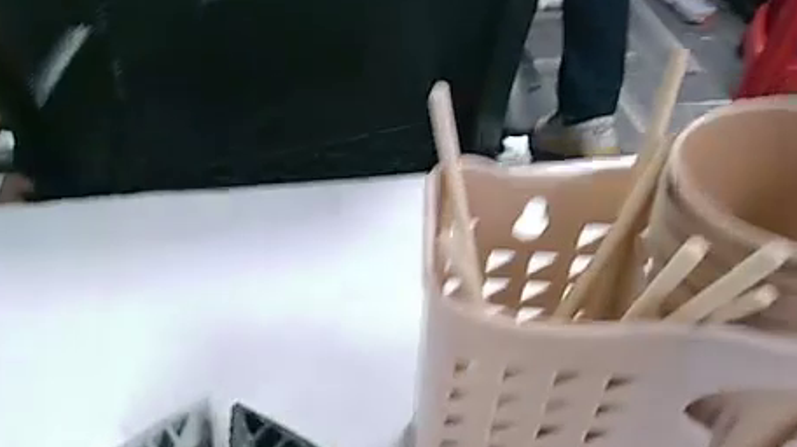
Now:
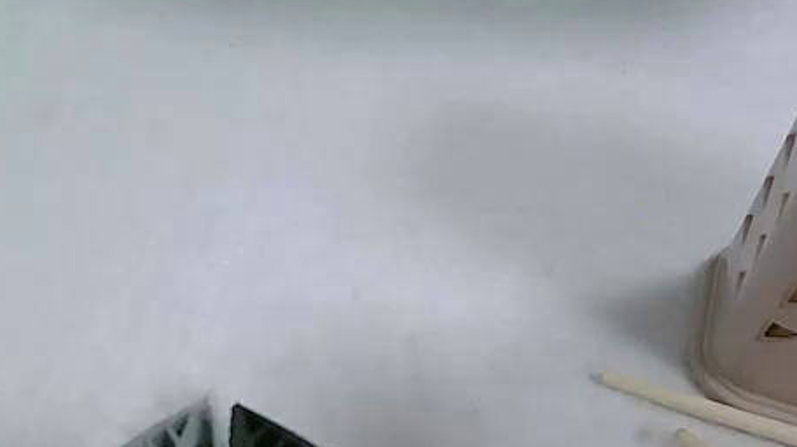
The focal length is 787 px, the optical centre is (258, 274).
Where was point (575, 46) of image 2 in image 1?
[298, 254]
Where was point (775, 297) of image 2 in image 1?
out of view
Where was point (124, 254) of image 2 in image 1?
out of view
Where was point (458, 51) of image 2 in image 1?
[213, 274]
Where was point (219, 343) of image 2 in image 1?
out of view
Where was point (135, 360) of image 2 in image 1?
out of view
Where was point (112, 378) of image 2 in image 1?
out of view
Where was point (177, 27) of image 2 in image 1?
out of view
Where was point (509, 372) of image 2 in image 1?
out of view
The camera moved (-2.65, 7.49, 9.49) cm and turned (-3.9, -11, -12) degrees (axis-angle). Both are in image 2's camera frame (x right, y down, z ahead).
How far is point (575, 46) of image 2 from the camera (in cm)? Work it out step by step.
In image 1: (298, 254)
Lens distortion: small
With the camera's turn undone = (298, 254) rotated by (3.9, 11, 12) degrees = (461, 224)
Shift in y = 224 - 46 = 178 px
Pixels from centre = 224 - 274 = -50 px
Depth = (focal length * move down - pixels from centre * move ahead) / shift = (787 * 7.49 - (-50) * 9.49) / 178 = (5894.63 - (-474.5)) / 178 = 6369.13 / 178 = 35.8 cm
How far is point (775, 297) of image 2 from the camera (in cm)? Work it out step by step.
In image 1: out of view, so can't triangulate
Estimated depth: about 21.1 cm
